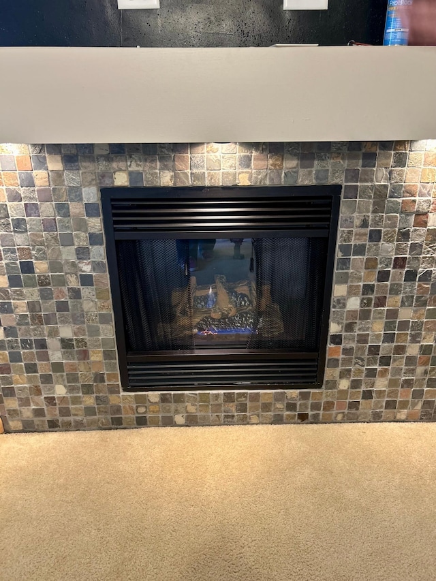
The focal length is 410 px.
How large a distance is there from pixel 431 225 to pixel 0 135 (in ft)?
4.62

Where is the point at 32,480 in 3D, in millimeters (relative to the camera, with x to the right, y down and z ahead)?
(-670, 686, 1465)

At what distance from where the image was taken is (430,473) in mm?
1478

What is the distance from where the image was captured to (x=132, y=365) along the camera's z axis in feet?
5.41

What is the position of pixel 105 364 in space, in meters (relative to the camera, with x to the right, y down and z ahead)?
(-0.45, 0.29, 1.62)

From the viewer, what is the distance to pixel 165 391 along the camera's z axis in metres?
1.67

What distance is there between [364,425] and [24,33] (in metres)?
1.92

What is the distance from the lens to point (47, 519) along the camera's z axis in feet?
4.32

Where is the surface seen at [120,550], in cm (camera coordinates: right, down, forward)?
(-29, 78, 121)

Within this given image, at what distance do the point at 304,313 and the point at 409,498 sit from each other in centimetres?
73

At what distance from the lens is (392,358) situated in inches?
64.4

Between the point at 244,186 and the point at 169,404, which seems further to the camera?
the point at 169,404

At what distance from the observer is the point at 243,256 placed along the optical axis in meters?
1.57

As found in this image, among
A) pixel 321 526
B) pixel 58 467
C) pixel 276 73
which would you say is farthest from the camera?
pixel 58 467

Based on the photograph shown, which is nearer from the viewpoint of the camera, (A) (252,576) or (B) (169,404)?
(A) (252,576)

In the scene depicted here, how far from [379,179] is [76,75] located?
3.31 ft

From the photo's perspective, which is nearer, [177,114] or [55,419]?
[177,114]

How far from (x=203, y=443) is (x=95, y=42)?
150cm

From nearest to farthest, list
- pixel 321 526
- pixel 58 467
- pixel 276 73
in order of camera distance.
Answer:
pixel 276 73 → pixel 321 526 → pixel 58 467

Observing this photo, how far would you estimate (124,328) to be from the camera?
5.24 ft

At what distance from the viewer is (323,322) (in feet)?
5.20

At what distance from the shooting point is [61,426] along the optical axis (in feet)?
5.54

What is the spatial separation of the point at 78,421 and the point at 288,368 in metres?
0.90
